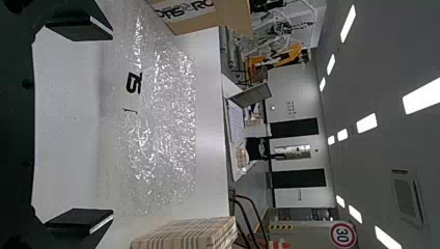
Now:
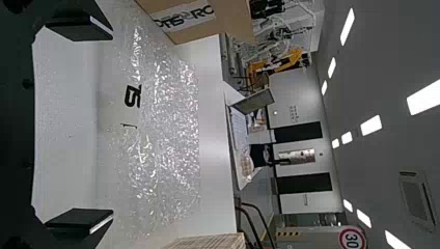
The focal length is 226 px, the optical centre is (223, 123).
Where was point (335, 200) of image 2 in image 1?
[328, 196]
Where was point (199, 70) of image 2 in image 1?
[198, 61]
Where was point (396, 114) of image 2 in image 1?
[392, 113]
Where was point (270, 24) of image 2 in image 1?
[271, 18]
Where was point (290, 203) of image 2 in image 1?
[284, 198]
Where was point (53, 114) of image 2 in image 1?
[60, 96]
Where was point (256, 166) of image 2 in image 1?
[252, 159]
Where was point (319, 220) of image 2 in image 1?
[311, 215]
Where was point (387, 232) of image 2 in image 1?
[377, 228]
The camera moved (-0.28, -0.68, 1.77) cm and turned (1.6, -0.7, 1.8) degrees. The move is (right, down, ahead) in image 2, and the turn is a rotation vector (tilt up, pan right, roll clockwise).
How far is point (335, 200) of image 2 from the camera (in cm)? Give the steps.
Same point in image 1: (328, 196)
Lens distortion: small
Without the rotation = (328, 196) rotated by (-1.6, 0.7, -1.8) degrees = (335, 200)
Disparity in x = 335 − 335 = 0 px, too small to triangulate
Estimated depth ≈ 953.0 cm
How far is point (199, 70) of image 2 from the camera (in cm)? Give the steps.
Same point in image 1: (198, 61)
Lens distortion: small
Without the rotation = (198, 61) rotated by (-1.6, 0.7, -1.8) degrees = (199, 69)
Disparity in y = 69 − 70 = -1 px, too small to triangulate
Estimated depth ≈ 58.4 cm
